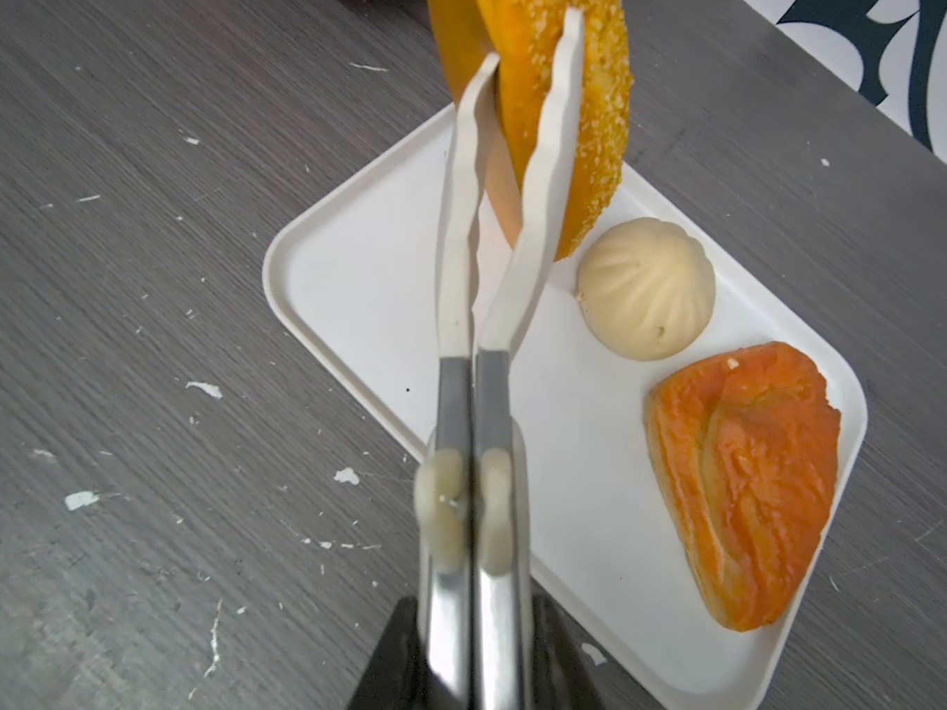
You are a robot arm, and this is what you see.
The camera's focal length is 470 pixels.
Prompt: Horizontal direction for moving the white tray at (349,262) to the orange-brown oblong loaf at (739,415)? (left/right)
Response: right

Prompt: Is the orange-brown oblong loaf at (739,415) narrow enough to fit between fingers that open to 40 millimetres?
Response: No.

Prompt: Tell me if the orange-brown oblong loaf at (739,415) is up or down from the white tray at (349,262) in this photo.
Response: down

